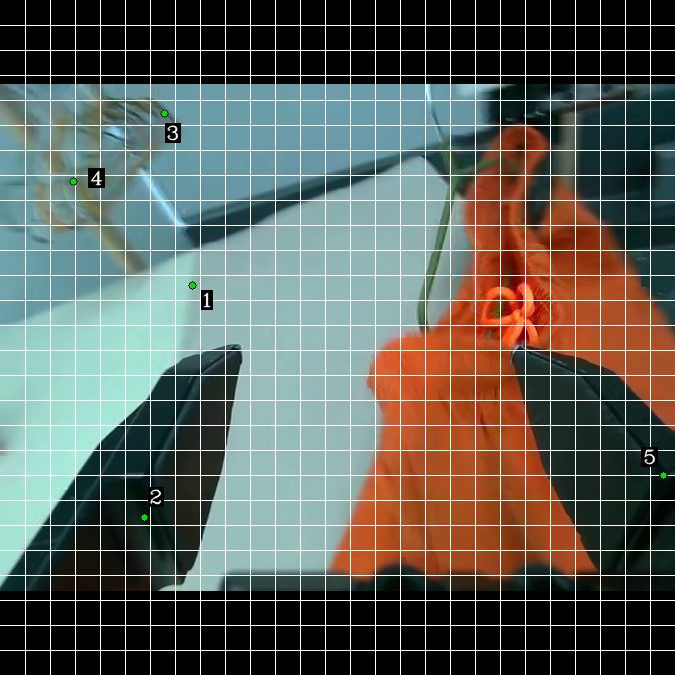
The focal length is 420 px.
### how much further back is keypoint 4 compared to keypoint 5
About 494 millimeters

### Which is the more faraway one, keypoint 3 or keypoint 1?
Keypoint 3

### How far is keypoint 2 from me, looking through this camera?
About 63 millimeters

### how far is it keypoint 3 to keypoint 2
About 850 millimeters

